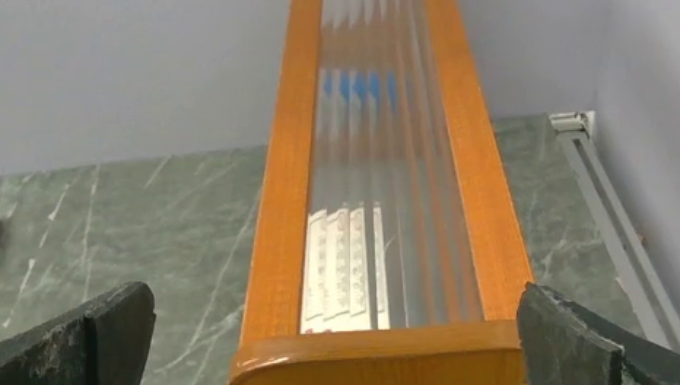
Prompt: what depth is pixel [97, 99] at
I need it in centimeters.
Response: 76.3 centimeters.

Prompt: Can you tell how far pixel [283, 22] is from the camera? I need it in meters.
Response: 0.700 meters.

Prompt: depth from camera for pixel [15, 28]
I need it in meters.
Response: 0.702 meters.

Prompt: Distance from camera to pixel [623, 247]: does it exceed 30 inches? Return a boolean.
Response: False

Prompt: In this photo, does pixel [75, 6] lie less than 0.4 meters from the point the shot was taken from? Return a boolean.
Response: False

